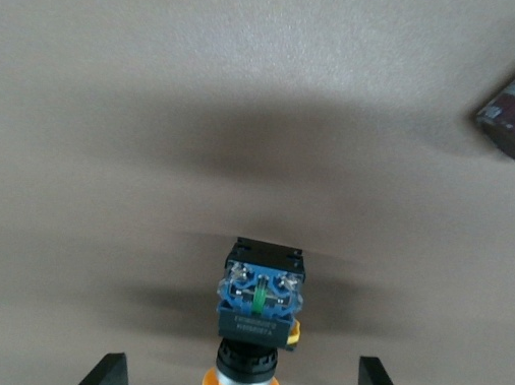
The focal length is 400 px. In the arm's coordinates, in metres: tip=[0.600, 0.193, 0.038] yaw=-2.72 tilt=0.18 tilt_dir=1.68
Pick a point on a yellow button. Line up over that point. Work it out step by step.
Yellow button: at (249, 373)
Where the gripper would land: (249, 346)
Offset right in the image ≈ -0.001 m
Offset up in the image ≈ -0.014 m
Image right, in the arm's axes = (cos(yaw), sin(yaw)) = (cos(-2.72), sin(-2.72)) = (-0.912, -0.409)
Image up, in the arm's axes = (-sin(yaw), cos(yaw)) = (0.409, -0.912)
Move = offset right × image right + offset up × image up = -0.001 × (-0.912, -0.409) + (-0.014) × (0.409, -0.912) = (-0.005, 0.013) m
Goal = tip + move = (0.600, 0.193) + (-0.005, 0.013) = (0.595, 0.206) m
Length of the move = √((-0.005)² + 0.013²) = 0.014 m
Lined up to begin with (within 0.02 m)? 0.014 < 0.02, so yes
